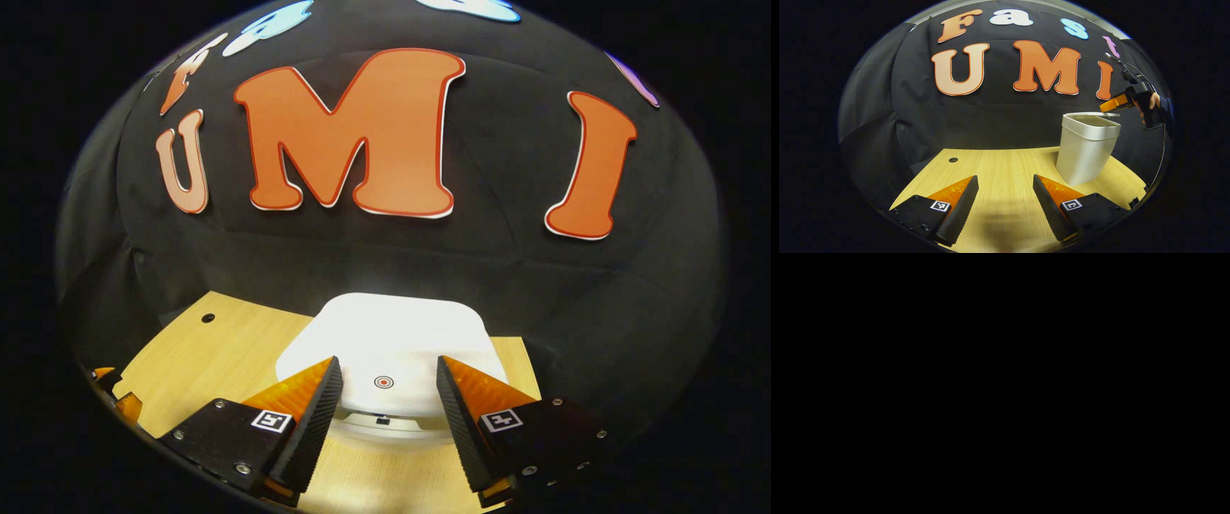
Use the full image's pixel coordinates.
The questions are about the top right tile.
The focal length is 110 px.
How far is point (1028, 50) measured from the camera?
15.30 inches

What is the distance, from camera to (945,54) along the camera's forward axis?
37.0 centimetres

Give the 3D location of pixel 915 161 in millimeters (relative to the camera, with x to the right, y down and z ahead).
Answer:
(-554, 225, 518)

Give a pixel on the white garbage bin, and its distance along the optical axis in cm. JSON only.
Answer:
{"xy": [1084, 150], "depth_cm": 29.9}

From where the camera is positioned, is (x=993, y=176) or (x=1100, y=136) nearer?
(x=1100, y=136)

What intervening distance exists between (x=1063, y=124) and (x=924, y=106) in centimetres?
69.9

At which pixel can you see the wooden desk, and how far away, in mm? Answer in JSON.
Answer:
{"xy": [997, 165], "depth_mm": 549}

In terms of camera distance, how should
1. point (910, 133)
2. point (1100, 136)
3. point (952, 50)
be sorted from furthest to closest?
point (910, 133) > point (952, 50) > point (1100, 136)

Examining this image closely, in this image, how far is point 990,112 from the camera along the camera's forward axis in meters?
0.55

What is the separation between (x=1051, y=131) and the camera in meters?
0.62

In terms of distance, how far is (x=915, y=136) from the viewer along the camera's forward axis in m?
0.50

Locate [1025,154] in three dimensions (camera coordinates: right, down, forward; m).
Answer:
(0.123, 0.173, 0.644)

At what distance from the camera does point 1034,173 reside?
1.589 ft

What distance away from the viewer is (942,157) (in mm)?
574

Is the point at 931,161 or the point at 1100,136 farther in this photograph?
the point at 931,161

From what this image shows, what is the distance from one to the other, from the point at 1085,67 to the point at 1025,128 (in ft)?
1.80

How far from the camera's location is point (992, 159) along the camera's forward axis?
59.7 centimetres

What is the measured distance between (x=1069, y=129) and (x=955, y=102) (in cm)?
53.2

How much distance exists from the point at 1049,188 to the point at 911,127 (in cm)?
68.0
